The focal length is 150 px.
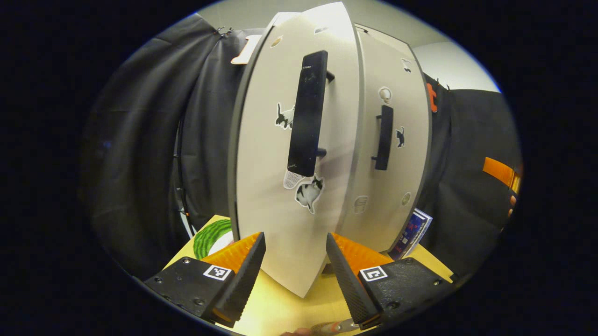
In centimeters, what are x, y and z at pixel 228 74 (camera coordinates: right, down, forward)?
(-36.7, -57.0, 56.6)

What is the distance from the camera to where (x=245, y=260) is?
80 millimetres

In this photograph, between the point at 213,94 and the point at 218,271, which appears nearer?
the point at 218,271

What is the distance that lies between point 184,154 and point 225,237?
49.0 cm

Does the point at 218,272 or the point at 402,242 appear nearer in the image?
the point at 218,272

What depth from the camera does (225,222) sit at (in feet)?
1.69

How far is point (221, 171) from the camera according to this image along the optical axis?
67.9 centimetres

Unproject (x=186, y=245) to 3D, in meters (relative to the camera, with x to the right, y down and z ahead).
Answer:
(-0.482, 0.365, 0.428)

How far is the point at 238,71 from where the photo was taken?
22.28 inches

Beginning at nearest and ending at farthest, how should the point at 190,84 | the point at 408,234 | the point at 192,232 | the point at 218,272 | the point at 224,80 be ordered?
the point at 218,272 < the point at 408,234 < the point at 190,84 < the point at 224,80 < the point at 192,232

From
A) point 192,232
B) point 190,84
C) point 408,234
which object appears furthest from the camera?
point 192,232

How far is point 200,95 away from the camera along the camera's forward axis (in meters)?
0.54

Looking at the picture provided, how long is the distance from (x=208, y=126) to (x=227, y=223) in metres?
0.53

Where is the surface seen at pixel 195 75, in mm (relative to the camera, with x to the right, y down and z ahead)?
(-526, -549, 469)

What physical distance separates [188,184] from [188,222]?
285 mm

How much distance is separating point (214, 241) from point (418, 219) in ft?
2.30

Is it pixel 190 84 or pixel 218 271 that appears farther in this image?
pixel 190 84

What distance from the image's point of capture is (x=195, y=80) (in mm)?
493

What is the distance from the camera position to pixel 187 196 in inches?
24.93

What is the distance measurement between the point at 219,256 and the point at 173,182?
0.74m

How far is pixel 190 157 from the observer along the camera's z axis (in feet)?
1.96

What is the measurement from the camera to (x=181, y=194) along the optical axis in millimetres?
609

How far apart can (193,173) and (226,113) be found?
0.38 m
